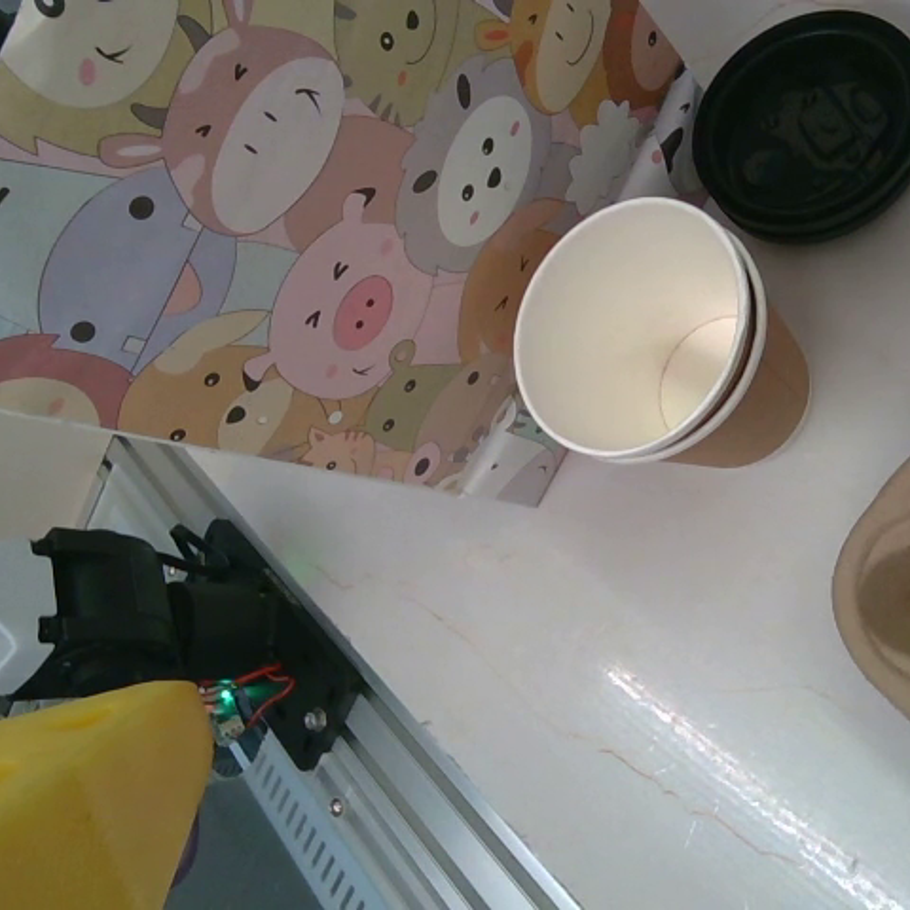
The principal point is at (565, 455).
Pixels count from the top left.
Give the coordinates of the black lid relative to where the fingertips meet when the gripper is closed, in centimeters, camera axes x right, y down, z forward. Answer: (10.3, -17.3, 21.3)
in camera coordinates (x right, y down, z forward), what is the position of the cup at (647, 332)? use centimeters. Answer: (3.4, -5.1, 31.2)
